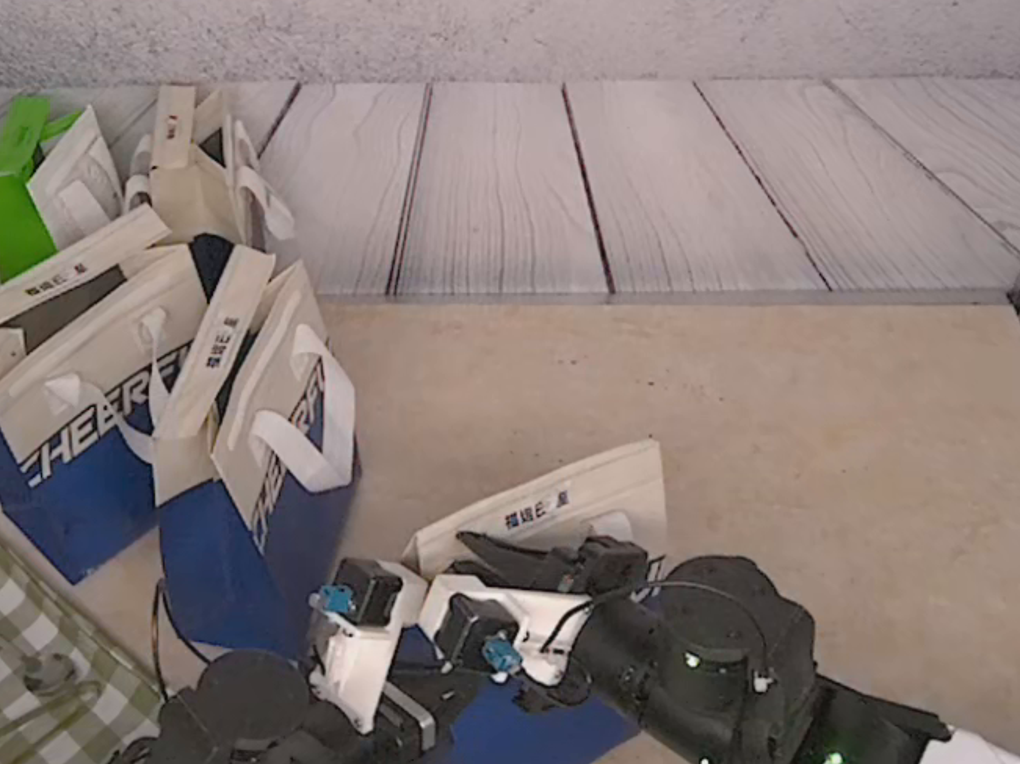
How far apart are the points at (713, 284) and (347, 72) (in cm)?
46.4
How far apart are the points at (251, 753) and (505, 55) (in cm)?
69.8
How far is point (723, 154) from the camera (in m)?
1.143
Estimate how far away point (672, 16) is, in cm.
103.3
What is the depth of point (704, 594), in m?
0.562
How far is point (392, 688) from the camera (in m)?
0.684
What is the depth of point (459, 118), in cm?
110.8
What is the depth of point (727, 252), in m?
1.234
